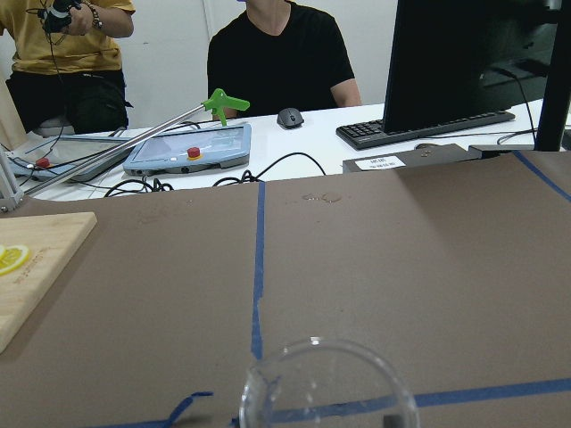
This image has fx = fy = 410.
Let me know the depth of the point at column 46, row 62. (Unit: millimetres) Leave out the unit. 1503
Let me know the depth of the point at column 71, row 303. (Unit: millimetres) Leave out the unit. 434
Let me know the depth of the point at column 247, row 366. (Unit: millimetres) Leave out the unit. 345
Let me know the depth of the point at column 289, row 228. (Unit: millimetres) Leave out the unit. 525
Let me know the depth of the point at column 194, row 128. (Unit: millimetres) Leave out the unit. 1161
Let me know the depth of the point at column 515, row 189. (Unit: millimetres) Leave out the unit. 560
Please determine how far apart the point at column 289, row 228 and the point at column 194, row 128 are. (Unit: millimetres) Leave out the unit. 734
